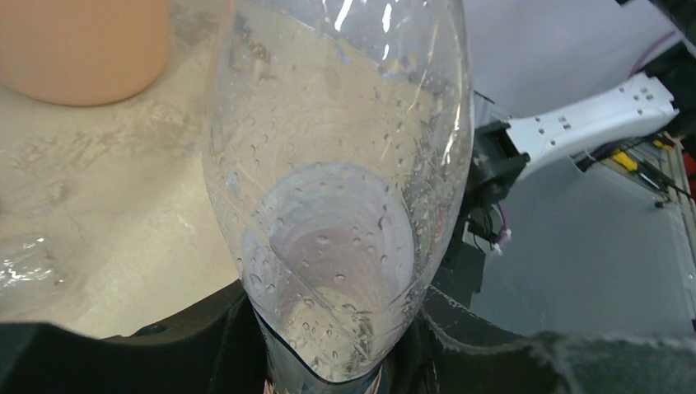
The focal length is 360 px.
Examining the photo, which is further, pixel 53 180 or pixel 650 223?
pixel 650 223

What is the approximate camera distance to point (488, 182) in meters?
0.400

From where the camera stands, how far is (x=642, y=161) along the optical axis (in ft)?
2.471

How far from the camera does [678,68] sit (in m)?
0.385

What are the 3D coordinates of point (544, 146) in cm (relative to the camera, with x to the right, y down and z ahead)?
(22.2, -5.7, 39.7)

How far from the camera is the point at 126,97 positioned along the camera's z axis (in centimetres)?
45.1

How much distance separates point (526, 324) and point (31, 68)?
648 mm

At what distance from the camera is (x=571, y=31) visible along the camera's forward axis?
1.800ft

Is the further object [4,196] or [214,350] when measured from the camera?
[4,196]

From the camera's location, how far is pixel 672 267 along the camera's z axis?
24.62 inches

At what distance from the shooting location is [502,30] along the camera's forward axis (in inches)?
23.11

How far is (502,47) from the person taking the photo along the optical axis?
0.608 metres

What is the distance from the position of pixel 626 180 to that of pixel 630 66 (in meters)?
0.265

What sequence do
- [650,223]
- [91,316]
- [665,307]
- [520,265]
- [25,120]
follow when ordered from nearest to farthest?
[91,316]
[25,120]
[520,265]
[665,307]
[650,223]

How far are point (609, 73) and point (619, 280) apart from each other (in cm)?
34.0

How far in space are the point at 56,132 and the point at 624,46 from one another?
787mm

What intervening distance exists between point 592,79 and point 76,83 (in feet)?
2.443

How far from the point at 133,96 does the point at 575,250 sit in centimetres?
69.2

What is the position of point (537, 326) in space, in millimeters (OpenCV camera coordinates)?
(258, 177, 476)

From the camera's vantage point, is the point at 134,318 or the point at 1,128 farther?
the point at 1,128

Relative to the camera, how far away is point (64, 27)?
0.333m

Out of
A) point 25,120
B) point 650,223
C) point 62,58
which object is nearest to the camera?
point 62,58

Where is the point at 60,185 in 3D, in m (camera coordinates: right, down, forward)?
(-0.306, -0.013, 0.379)
